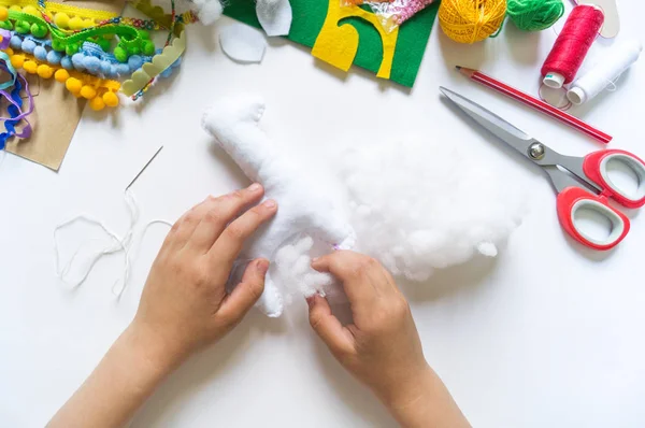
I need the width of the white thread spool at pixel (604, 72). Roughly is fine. 1 inch
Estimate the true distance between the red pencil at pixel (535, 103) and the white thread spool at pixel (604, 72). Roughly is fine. 3 inches
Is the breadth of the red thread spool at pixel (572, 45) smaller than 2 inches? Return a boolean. true
